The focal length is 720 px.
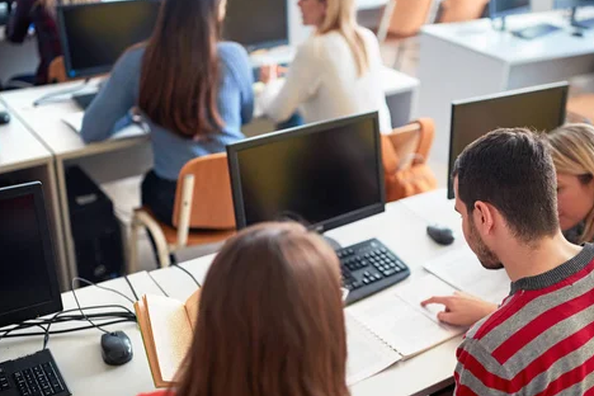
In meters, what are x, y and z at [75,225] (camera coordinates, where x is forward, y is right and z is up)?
(2.88, -0.89, -0.11)

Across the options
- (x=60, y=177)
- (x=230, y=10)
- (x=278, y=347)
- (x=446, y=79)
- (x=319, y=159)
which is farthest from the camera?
(x=446, y=79)

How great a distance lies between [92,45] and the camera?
3.23 metres

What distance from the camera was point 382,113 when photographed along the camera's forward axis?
121 inches

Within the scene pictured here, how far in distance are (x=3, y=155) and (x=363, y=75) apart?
4.66 ft

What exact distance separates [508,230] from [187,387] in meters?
0.73

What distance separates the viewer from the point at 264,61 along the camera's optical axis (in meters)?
3.75

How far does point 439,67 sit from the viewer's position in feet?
14.2

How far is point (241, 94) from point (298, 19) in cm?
218

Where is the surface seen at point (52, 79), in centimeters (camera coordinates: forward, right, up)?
(363, -122, 59)

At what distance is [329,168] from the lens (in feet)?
6.41

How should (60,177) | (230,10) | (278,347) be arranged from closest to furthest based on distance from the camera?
(278,347) → (60,177) → (230,10)

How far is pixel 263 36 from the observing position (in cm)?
371

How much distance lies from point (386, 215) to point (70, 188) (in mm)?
1411

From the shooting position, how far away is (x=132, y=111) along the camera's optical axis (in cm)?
292

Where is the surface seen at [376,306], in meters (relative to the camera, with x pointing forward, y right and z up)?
(1.79, 0.20, -0.27)

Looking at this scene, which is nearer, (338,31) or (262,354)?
(262,354)

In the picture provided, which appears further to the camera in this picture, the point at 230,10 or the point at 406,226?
the point at 230,10

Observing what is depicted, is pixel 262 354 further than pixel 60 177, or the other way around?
pixel 60 177

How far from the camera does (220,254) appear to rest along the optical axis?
918 mm

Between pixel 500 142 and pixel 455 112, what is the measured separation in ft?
2.25

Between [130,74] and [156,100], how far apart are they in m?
0.16

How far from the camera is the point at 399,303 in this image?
5.91ft
